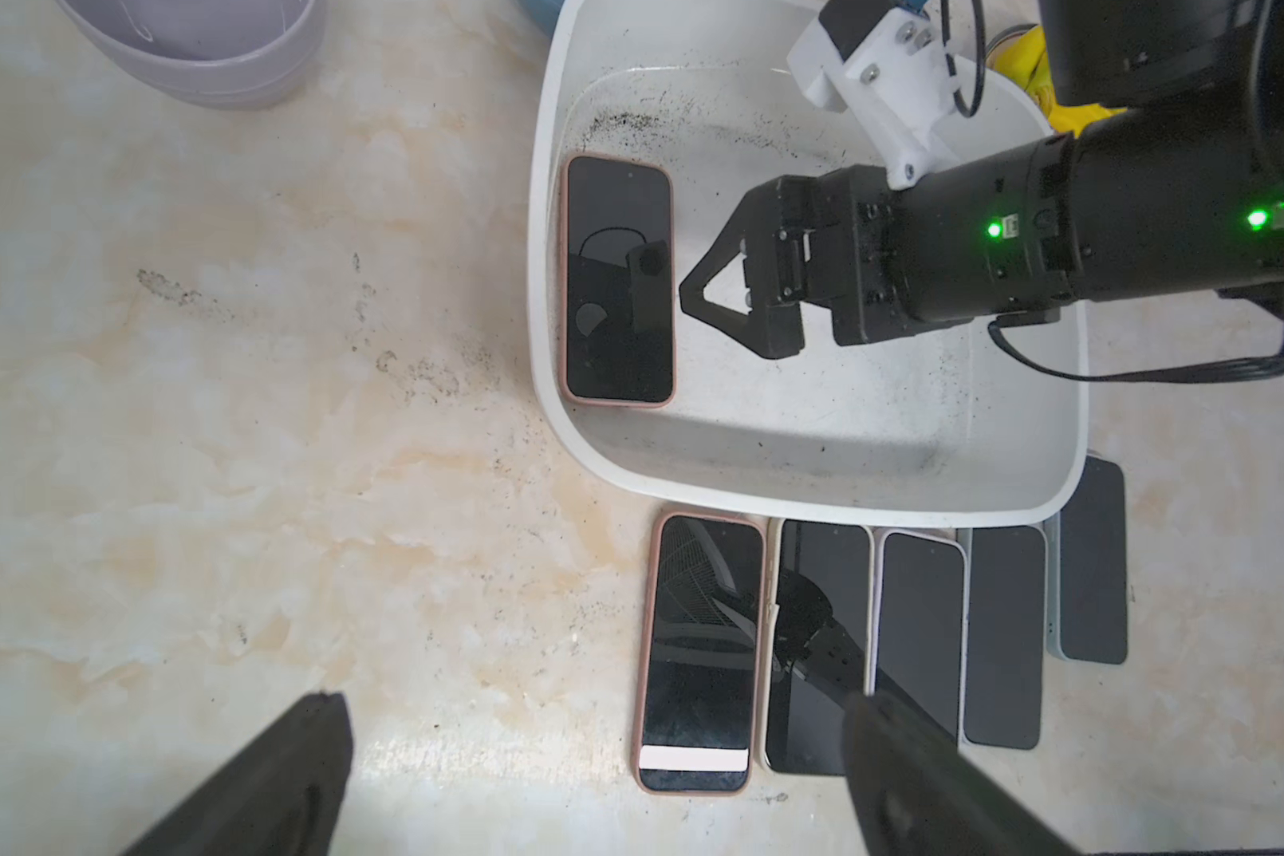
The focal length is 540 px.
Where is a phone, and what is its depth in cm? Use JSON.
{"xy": [617, 195], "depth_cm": 33.3}
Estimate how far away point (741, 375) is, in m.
0.35
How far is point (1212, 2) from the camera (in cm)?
12.9
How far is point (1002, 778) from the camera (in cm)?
36.6
